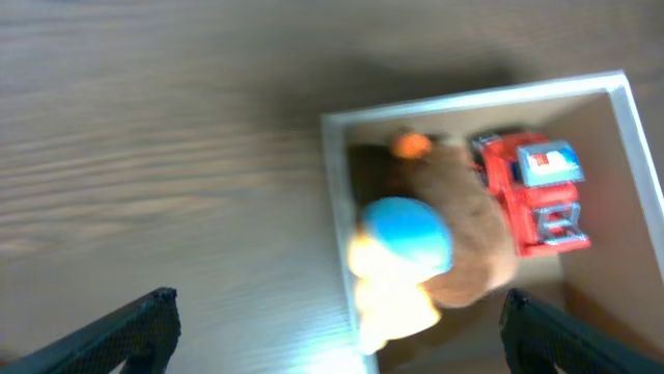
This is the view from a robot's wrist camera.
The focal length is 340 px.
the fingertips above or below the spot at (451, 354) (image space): above
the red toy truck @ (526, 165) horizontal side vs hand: right
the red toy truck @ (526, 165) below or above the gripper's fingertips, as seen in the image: above
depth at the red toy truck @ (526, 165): 21.7 cm
